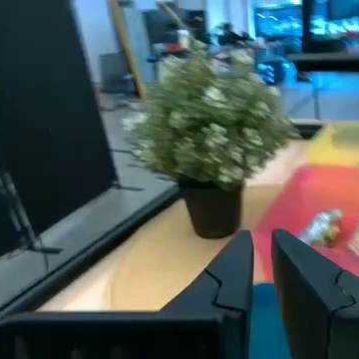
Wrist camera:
What distance along the pointing axis separates the jaws from the small potted plant at (205, 130)?
(1) 41 centimetres (2) 12 centimetres (3) 23 centimetres
Answer: (3)
How far to the side of the end effector does the small potted plant at (205, 130) lie?
(1) 3 centimetres right (2) 3 centimetres left
Answer: (2)
